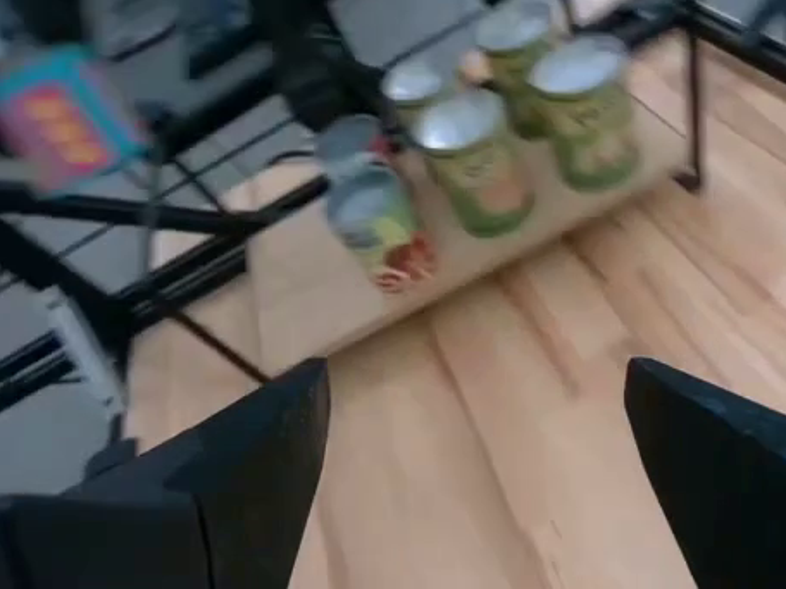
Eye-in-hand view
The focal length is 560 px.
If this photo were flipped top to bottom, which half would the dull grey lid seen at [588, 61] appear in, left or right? right
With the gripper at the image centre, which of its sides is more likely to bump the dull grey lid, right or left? right
